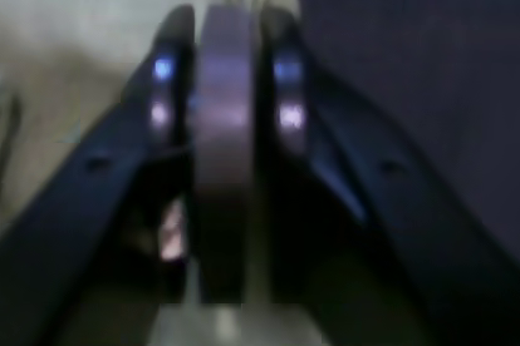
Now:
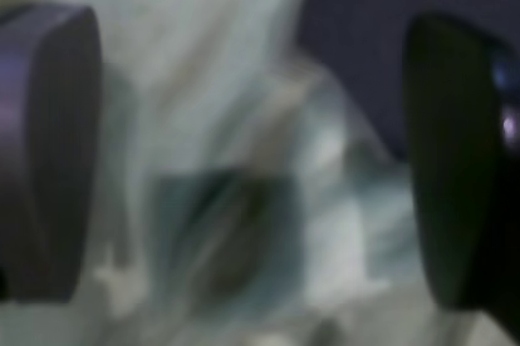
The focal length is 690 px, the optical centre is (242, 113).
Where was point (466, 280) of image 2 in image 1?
on the gripper
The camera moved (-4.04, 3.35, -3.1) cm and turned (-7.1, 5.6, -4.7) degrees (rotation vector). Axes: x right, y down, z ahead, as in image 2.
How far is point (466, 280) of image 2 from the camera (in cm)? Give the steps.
In image 1: it moves with the camera, so can't triangulate
Depth ≈ 9.1 cm
